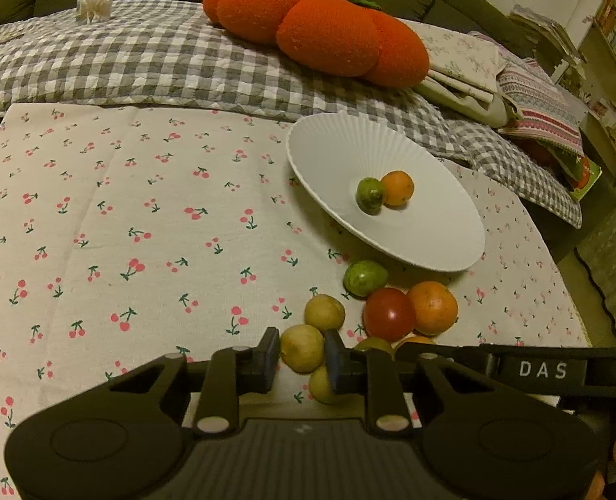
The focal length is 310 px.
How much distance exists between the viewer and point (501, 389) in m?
0.06

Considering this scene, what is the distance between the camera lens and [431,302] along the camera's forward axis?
202mm

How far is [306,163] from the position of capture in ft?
0.83

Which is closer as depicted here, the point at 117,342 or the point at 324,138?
the point at 117,342

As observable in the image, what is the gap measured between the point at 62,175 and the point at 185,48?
0.21 m

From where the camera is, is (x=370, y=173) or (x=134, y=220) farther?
(x=370, y=173)

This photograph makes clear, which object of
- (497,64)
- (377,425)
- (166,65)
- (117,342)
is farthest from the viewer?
(497,64)

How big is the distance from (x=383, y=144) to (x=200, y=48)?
0.25m

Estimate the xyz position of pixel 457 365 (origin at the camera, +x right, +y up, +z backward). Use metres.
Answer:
(0.048, -0.037, -0.085)

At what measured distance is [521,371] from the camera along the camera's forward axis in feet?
0.29

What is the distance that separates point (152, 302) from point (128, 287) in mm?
19

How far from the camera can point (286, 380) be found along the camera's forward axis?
0.16 meters

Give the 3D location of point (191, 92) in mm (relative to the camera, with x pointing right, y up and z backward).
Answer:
(-126, 174, -286)

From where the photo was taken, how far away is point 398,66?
33.8cm

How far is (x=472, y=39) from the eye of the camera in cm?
52.7

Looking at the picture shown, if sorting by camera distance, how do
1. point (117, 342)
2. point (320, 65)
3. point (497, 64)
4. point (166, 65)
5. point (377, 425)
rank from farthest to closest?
1. point (497, 64)
2. point (320, 65)
3. point (166, 65)
4. point (117, 342)
5. point (377, 425)

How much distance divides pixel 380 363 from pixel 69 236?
21.0 cm

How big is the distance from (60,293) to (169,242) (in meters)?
0.09

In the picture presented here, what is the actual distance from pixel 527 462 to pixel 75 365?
0.636ft

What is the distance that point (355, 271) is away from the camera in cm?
20.9

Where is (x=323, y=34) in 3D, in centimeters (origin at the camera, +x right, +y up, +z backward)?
(1.9, 24.6, -28.5)

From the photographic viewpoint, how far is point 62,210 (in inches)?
6.90
